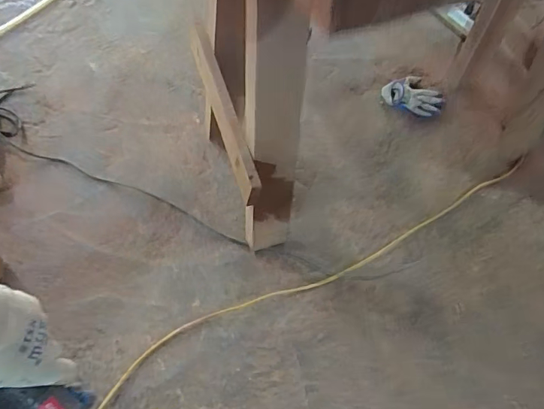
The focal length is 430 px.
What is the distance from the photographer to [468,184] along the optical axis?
39.80 inches

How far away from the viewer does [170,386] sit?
2.509 feet

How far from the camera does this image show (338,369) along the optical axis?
0.784 meters

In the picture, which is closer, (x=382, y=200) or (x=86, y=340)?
(x=86, y=340)

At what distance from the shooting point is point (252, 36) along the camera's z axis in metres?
0.604

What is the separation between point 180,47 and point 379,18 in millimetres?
1146

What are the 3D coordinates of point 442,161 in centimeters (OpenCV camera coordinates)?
(42.6, -10.7, 104.8)

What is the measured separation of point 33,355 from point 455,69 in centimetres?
115.8

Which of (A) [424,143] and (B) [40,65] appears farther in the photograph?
(B) [40,65]

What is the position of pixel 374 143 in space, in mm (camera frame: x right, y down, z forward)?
(263, -155, 1084)

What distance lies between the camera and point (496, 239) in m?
0.935

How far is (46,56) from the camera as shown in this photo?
4.009 ft

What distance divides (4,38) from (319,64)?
0.878m

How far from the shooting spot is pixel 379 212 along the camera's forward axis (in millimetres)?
978

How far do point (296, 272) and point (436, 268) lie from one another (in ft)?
0.969

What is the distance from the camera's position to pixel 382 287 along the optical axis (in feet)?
2.848

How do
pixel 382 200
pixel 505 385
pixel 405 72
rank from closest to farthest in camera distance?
pixel 505 385 → pixel 382 200 → pixel 405 72

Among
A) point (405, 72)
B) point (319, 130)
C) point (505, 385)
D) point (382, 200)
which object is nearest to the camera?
point (505, 385)

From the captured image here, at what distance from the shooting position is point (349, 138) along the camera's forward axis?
43.20 inches

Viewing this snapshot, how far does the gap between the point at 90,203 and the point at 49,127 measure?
0.845 ft

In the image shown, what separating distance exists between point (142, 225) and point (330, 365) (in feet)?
1.588

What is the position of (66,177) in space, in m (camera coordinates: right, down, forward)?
(-0.463, -0.062, 1.009)

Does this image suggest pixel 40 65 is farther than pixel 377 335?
Yes
